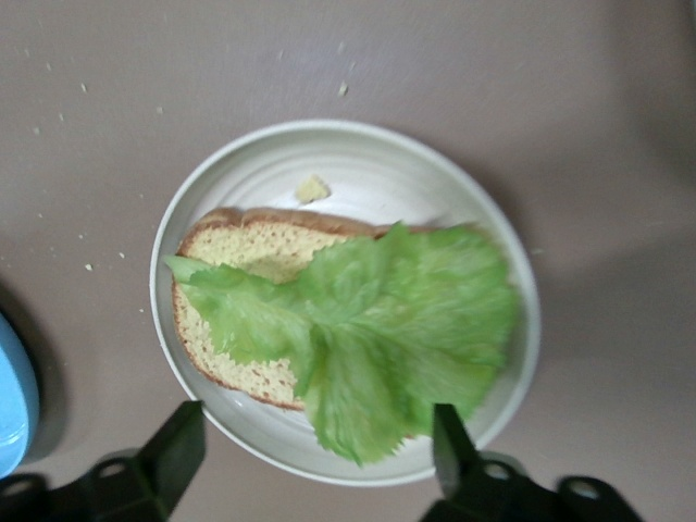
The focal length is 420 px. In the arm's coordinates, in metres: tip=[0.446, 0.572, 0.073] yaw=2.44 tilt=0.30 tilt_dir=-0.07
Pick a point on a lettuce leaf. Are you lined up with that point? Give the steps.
Lettuce leaf: pixel (393, 326)
Where the gripper would land: (343, 373)
Error right in the image ≈ 0.022 m
Error up in the image ≈ 0.019 m
Image right, in the arm's axes = (cos(yaw), sin(yaw)) = (cos(2.44), sin(2.44)) = (-0.764, 0.645)
Image up, in the arm's axes = (-sin(yaw), cos(yaw)) = (-0.645, -0.764)
Move = error right × image right + error up × image up = 0.022 × (-0.764, 0.645) + 0.019 × (-0.645, -0.764) = (-0.029, 0.000) m
New position = tip + move = (0.446, 0.572) + (-0.029, 0.000) = (0.417, 0.572) m
Length of the move = √((-0.029)² + 0.000²) = 0.029 m
Lined up (within 0.02 m)? 0.029 ≥ 0.02, so no
